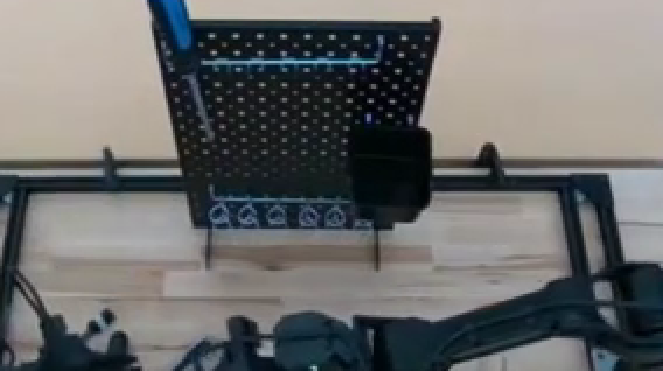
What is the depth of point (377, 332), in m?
0.802
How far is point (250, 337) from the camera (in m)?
0.856
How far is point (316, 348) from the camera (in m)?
0.739
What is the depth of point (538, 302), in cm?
70.5
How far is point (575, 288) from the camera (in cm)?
69.3
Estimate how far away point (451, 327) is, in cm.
75.6
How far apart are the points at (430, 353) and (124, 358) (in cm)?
41.4
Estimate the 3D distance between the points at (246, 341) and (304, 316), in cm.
11.8
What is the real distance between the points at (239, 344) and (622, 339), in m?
0.399
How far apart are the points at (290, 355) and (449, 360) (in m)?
0.167
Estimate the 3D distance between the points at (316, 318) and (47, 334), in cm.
34.0
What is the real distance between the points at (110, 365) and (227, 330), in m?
0.199
